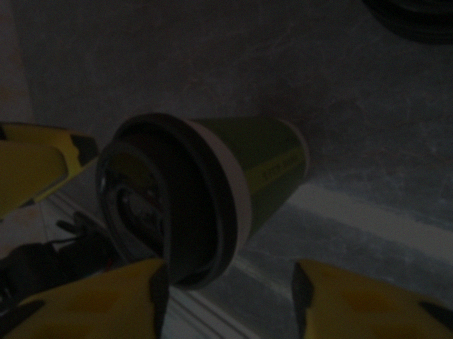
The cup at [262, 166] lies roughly 2.3 inches from the fingertips.
